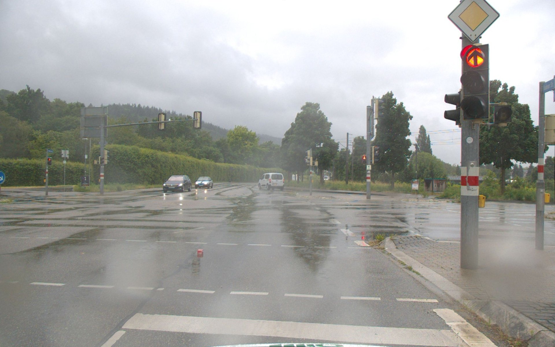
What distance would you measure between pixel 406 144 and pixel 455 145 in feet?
129

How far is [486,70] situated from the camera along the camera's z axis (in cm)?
733

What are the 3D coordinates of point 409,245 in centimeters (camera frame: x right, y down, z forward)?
(265, 149, 968)

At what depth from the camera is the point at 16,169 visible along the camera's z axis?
46573mm

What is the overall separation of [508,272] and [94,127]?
36956 mm

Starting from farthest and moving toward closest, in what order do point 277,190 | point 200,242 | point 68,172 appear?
point 68,172
point 277,190
point 200,242

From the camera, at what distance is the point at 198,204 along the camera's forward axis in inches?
908

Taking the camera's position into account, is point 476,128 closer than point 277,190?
Yes

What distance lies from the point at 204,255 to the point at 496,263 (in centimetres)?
519

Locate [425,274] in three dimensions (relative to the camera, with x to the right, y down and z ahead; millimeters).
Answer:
(2253, 1546, 7322)

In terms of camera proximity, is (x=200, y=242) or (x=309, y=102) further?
(x=309, y=102)

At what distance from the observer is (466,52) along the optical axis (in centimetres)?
751

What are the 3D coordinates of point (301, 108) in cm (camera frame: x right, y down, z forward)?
(224, -696, 5507)

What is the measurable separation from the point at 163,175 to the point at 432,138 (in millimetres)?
50920

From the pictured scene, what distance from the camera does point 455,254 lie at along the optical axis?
8.76m

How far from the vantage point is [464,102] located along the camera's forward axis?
738 cm

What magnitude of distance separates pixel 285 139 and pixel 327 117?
1083 cm

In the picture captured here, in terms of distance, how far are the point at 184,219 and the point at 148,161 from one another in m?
38.4

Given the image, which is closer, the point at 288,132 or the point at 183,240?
the point at 183,240

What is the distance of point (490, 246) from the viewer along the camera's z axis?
10.1 m

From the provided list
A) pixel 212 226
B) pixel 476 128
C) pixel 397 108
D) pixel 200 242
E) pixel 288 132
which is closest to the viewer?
pixel 200 242

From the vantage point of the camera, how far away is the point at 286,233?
39.4 ft

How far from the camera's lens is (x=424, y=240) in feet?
34.1
